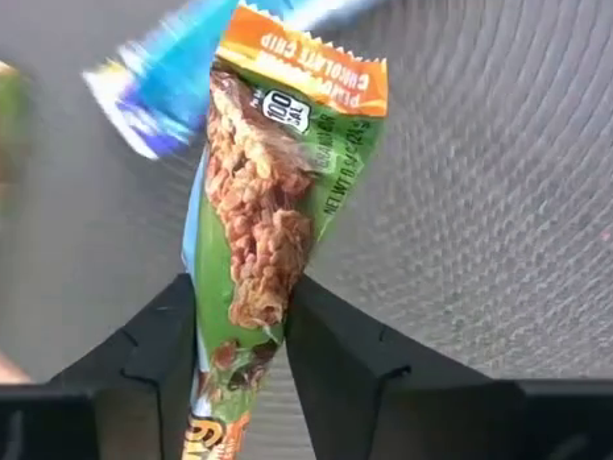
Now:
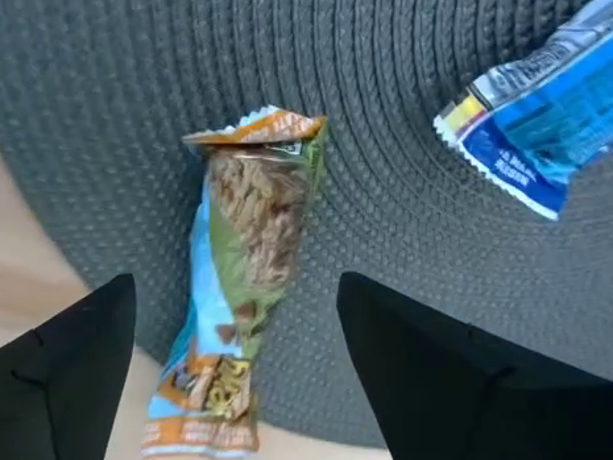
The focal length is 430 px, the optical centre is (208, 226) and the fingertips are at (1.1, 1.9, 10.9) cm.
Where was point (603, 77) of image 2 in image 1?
[184, 47]
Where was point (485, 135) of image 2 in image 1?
[124, 97]
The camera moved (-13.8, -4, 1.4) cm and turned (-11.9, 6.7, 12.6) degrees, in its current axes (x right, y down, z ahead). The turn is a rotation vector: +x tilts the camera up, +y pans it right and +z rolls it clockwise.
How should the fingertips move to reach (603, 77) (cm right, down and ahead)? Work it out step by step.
Same point in image 1: (184, 47)
Lens distortion: small
Without the rotation = (184, 47) rotated by (11.9, -6.7, -12.6) degrees = (72, -57)
Shift in x = 72 - 603 = -531 px
Pixels from centre = 72 - 208 = -136 px
Depth = (focal length · move right - pixels from centre · move ahead) / shift = (430 · (-13.8) - (-136) · 1.4) / (-531) = (-5934 - (-190.4)) / (-531) = -5743.6 / (-531) = 10.8 cm
Right of the camera = (x - centre x) · depth / focal length = (603 - 208) · 10.8 / 430 = 9.9 cm
Down from the camera = (y - centre y) · depth / focal length = (77 - 226) · 10.8 / 430 = -3.7 cm
From the fingertips = (right, down, depth) - fingertips = (9.9, -3.7, 10.8) - (1.1, 1.9, 10.9) = (8.8, -5.6, -0.1) cm
If I closed now, would that point be between the fingertips? no
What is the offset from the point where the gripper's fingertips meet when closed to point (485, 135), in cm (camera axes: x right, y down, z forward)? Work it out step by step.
Same point in image 1: (124, 97)
Lens distortion: small
Without the rotation = (124, 97) rotated by (11.9, -6.7, -12.6) degrees = (20, 16)
Shift in x = 20 - 485 = -465 px
Pixels from centre = 20 - 208 = -188 px
Depth = (focal length · move right - pixels from centre · move ahead) / shift = (430 · (-13.8) - (-188) · 1.4) / (-465) = (-5934 - (-263.2)) / (-465) = -5670.8 / (-465) = 12.2 cm
Right of the camera = (x - centre x) · depth / focal length = (485 - 208) · 12.2 / 430 = 7.9 cm
Down from the camera = (y - centre y) · depth / focal length = (135 - 226) · 12.2 / 430 = -2.6 cm
From the fingertips = (right, down, depth) - fingertips = (7.9, -2.6, 12.2) - (1.1, 1.9, 10.9) = (6.8, -4.5, 1.3) cm
If I closed now, would that point be between the fingertips? no
